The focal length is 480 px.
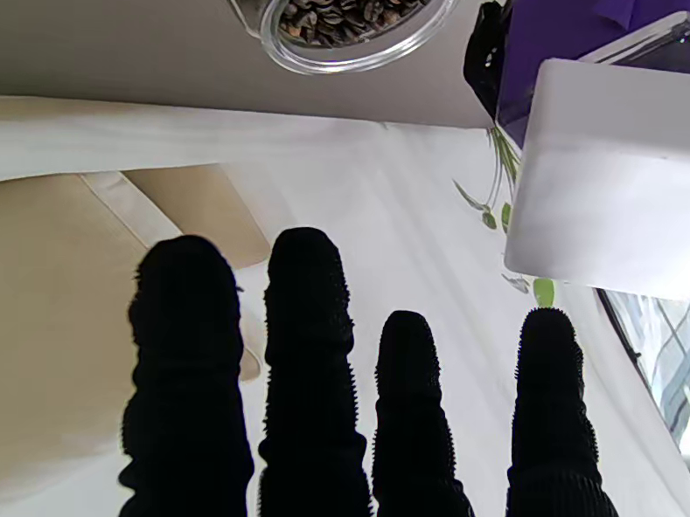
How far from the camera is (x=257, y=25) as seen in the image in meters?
0.21

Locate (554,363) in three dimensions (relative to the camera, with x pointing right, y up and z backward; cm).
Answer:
(4.9, -2.5, -10.7)

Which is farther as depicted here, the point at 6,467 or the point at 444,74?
the point at 444,74

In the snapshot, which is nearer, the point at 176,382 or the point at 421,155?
the point at 176,382

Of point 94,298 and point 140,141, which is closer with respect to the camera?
point 94,298

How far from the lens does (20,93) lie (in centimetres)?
40.9

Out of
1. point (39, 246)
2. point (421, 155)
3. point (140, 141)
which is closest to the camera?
point (39, 246)

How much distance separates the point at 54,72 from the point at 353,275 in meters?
0.33

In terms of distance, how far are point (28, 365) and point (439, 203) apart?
21.87 inches

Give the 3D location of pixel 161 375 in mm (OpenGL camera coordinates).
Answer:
(-32, -20, -87)

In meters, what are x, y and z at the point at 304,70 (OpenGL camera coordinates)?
(-0.019, 0.094, -0.244)

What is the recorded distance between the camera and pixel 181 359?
86 mm

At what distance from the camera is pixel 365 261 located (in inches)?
22.47

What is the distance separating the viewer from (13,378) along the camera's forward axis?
325mm

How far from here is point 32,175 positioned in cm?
38.6

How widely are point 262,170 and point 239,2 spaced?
33.7 cm

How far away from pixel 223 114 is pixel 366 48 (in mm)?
331

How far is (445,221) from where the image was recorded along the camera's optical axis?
719 millimetres

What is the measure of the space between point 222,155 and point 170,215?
0.10 meters

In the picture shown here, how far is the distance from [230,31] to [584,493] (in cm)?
43.8

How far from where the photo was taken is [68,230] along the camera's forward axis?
1.281 ft

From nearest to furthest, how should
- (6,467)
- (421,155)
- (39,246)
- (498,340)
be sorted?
1. (6,467)
2. (39,246)
3. (498,340)
4. (421,155)

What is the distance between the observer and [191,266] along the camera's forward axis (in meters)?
0.09
